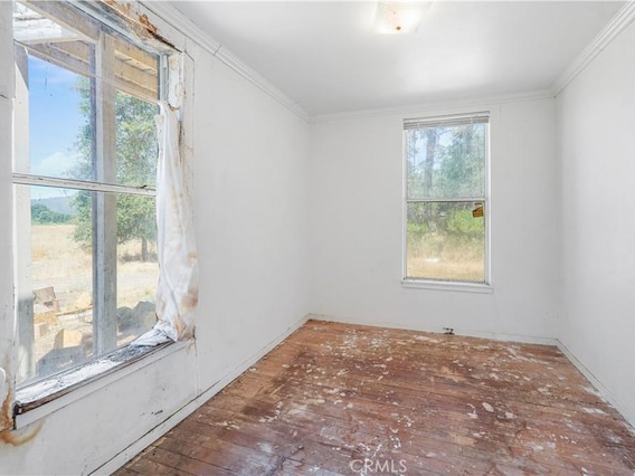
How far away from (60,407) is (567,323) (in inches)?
151

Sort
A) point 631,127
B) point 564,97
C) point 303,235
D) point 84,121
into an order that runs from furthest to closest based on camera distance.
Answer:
point 303,235 > point 564,97 > point 631,127 > point 84,121

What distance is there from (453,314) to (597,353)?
1319mm

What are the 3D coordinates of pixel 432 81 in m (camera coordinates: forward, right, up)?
(3.03, 1.07, 1.46)

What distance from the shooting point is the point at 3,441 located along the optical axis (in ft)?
4.05

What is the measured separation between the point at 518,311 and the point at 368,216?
1894 millimetres

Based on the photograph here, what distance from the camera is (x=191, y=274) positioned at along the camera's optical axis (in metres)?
1.98

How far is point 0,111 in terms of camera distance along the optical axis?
3.97 feet

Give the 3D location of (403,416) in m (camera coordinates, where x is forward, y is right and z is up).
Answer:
(2.12, 0.56, -1.16)

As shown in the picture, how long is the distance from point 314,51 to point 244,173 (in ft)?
3.62

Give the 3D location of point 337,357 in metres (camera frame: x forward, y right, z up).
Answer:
(3.04, 0.18, -1.11)

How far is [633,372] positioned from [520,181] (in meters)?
1.98

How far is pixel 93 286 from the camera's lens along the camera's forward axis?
1690mm

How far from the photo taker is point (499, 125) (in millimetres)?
3427

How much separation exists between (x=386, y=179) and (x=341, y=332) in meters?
1.86

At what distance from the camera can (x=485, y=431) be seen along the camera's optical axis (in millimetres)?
1950

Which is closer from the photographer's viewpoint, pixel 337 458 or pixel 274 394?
pixel 337 458

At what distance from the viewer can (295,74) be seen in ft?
9.54

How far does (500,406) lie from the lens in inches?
87.3

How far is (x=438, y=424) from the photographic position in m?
2.03

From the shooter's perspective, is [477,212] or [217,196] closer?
[217,196]

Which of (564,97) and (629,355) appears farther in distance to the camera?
(564,97)

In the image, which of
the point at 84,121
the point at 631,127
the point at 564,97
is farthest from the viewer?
the point at 564,97
